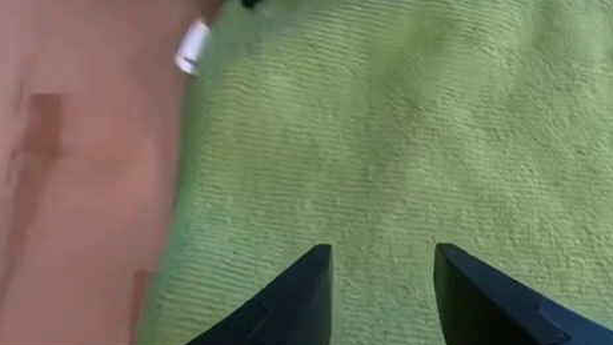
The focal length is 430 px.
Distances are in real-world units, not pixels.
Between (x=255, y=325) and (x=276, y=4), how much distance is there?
141 mm

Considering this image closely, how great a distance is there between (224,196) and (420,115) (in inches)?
2.99

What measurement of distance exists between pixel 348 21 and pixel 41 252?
0.136 m

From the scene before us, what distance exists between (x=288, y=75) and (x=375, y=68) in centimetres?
3.3

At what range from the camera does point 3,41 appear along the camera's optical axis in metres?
0.174

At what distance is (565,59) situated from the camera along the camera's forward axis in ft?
0.524

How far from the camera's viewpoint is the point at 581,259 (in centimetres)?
13.8

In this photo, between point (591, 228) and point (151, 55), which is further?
point (151, 55)

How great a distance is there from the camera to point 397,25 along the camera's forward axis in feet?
0.548

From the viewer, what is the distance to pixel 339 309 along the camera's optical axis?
13.8 cm

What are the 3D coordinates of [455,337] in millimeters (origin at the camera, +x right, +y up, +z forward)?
(31, -35, 87)

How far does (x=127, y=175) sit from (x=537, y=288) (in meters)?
0.145

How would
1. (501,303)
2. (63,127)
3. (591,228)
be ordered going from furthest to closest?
(63,127)
(591,228)
(501,303)

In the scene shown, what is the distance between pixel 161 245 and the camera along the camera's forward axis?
0.486 feet

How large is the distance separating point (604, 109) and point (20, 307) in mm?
214

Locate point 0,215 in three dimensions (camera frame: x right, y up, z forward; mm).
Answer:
(-103, -15, 154)

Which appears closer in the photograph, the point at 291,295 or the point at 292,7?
the point at 291,295

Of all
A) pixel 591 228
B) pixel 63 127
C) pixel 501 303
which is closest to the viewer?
pixel 501 303

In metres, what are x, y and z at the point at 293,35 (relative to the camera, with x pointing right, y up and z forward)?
(-0.004, 0.053, 0.169)

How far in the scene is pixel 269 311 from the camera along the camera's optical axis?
0.069 metres

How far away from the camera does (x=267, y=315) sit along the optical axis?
6.8cm

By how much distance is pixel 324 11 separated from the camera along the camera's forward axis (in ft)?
0.562

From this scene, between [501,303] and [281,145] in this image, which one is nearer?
[501,303]
